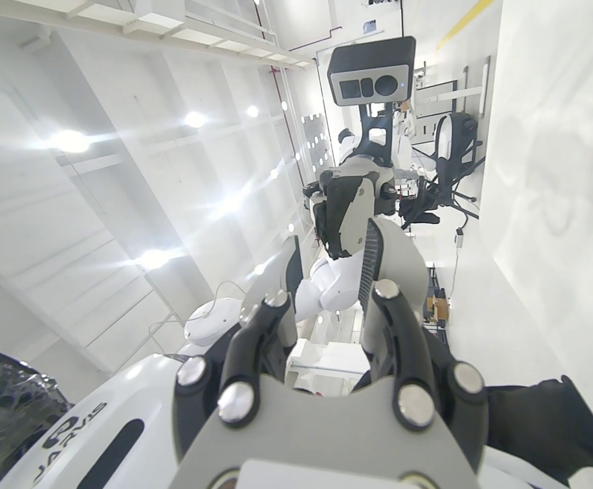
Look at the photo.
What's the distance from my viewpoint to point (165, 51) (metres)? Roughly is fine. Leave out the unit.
4.82

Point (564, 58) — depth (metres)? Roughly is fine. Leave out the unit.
0.18

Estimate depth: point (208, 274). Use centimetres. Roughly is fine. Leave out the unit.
547

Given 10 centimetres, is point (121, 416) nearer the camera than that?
no

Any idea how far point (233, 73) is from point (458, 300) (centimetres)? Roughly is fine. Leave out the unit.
687

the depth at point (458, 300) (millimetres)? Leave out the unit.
3242

